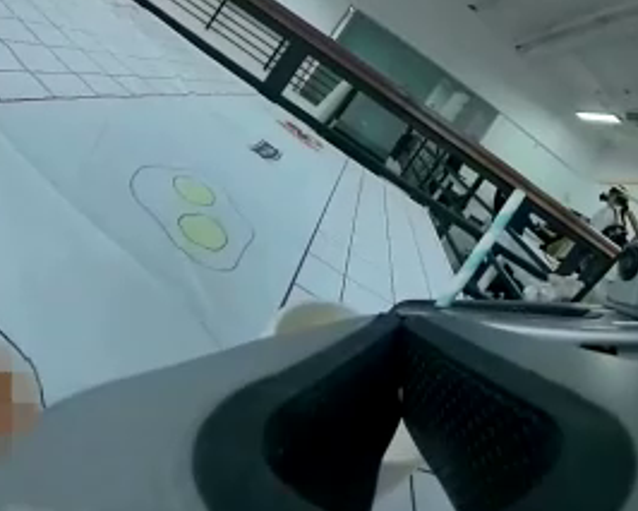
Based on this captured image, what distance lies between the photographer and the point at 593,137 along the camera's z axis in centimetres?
442.4

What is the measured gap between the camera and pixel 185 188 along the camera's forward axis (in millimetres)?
361

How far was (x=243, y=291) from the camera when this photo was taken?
0.299 m

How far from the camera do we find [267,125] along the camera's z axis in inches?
28.14

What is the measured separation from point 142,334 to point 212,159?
0.284m

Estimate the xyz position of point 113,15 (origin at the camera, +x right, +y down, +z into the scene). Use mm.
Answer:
(-460, -464, 624)

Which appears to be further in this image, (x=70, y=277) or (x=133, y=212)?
(x=133, y=212)

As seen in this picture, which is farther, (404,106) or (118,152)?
(404,106)

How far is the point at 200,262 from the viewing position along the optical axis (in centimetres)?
29.5

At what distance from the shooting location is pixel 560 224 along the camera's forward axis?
1.023 meters

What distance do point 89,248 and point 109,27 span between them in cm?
56.2

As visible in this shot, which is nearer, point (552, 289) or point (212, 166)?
point (212, 166)

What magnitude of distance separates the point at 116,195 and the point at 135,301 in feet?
0.348

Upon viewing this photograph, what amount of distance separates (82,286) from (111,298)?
18mm

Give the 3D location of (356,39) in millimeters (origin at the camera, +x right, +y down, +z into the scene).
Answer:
(479, -3250, 4829)

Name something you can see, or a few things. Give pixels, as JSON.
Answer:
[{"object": "straw", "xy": [483, 248]}]

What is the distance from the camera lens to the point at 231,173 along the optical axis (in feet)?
1.470

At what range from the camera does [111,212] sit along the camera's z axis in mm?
269
